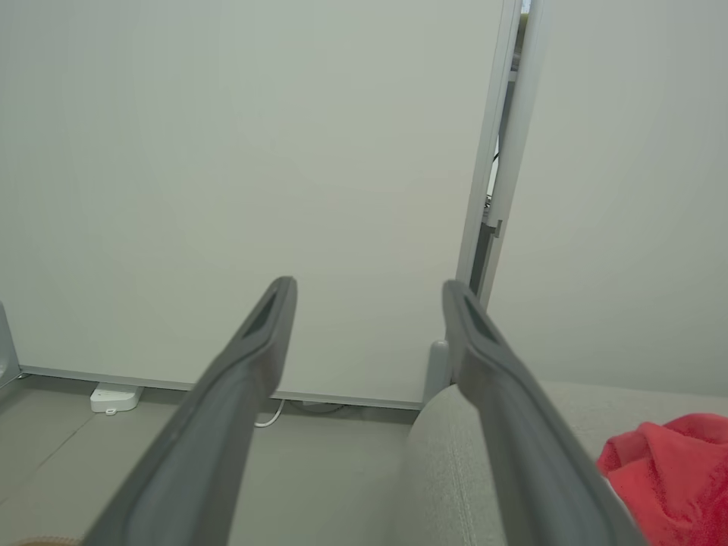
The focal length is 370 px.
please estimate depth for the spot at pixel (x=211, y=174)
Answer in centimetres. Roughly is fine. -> 67 centimetres.
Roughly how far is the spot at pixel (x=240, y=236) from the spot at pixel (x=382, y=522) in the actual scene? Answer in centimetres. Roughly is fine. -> 57 centimetres.
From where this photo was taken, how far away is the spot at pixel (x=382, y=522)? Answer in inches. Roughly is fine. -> 25 inches.
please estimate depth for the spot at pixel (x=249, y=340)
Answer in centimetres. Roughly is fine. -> 8 centimetres.
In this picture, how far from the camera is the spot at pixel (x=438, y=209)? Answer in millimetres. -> 672 millimetres.
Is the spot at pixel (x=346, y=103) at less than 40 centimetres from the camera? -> No.
